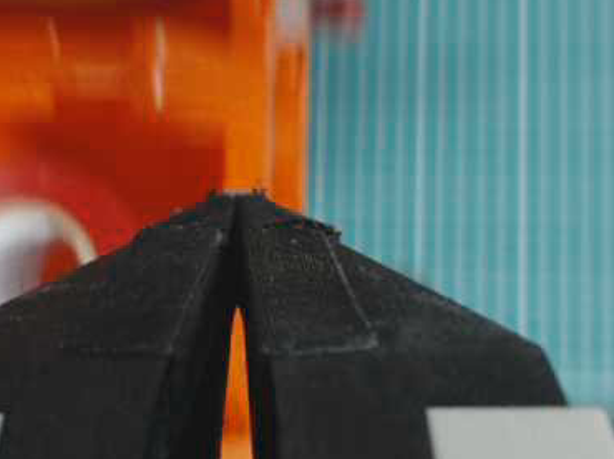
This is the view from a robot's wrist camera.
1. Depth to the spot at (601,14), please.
Seen from the camera, the spot at (601,14) lies at a depth of 52.4 cm.
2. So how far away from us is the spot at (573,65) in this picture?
Relative to the camera, the spot at (573,65) sits at a depth of 52.3 cm.
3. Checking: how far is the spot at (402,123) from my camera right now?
Relative to the camera, the spot at (402,123) sits at a depth of 52.9 cm.
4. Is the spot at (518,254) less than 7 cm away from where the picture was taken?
no
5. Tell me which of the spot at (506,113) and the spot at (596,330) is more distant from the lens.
Of the two, the spot at (506,113) and the spot at (596,330), the farther is the spot at (506,113).
